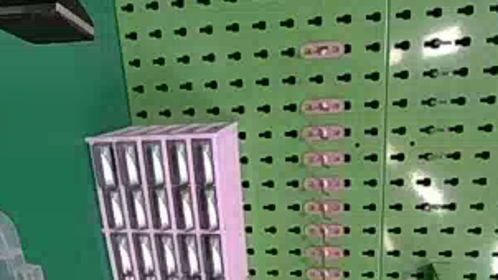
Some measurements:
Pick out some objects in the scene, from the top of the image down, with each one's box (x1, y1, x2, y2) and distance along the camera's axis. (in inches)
- pink pegboard hook: [300, 41, 345, 59], 25.2 in
- pink pegboard hook: [302, 99, 345, 115], 26.1 in
- pink pegboard hook: [303, 125, 345, 142], 26.7 in
- pink pegboard hook: [303, 152, 350, 168], 27.3 in
- pink pegboard hook: [303, 178, 350, 193], 27.8 in
- pink pegboard hook: [305, 199, 346, 217], 28.2 in
- pink pegboard hook: [305, 224, 348, 239], 28.7 in
- pink pegboard hook: [305, 247, 345, 260], 29.3 in

